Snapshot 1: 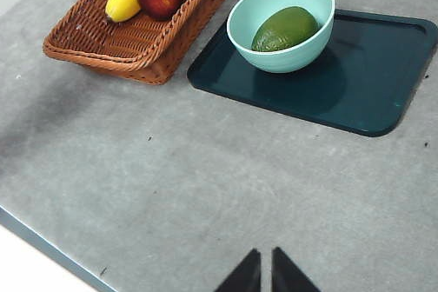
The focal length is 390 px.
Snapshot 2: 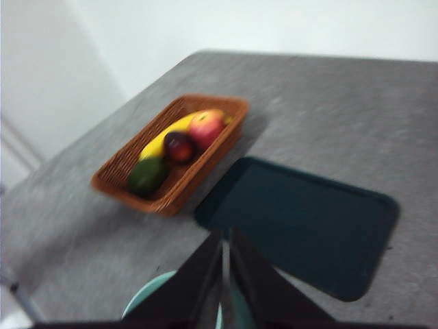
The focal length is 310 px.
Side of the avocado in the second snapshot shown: left.
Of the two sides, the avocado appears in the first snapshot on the right.
